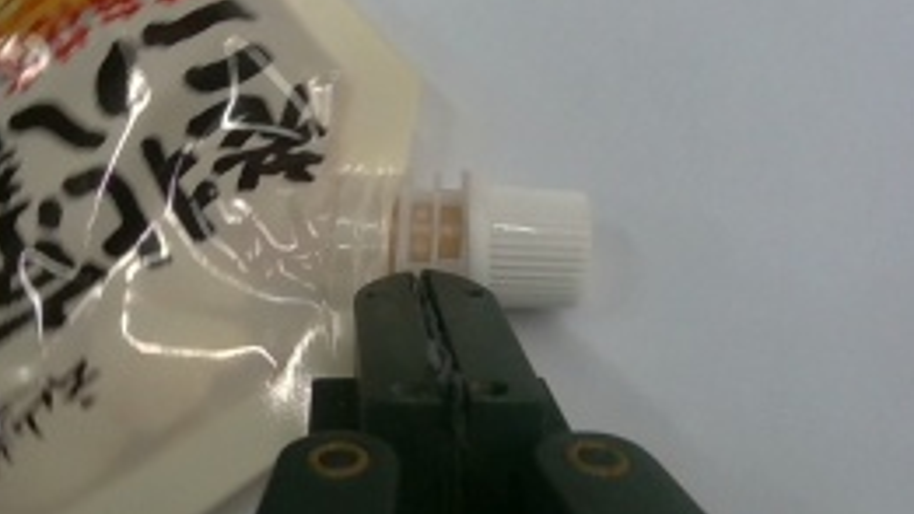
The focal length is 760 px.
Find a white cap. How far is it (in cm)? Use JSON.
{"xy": [520, 253], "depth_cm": 10.4}
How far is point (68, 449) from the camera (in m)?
0.10
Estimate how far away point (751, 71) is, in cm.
13.3
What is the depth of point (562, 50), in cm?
13.6
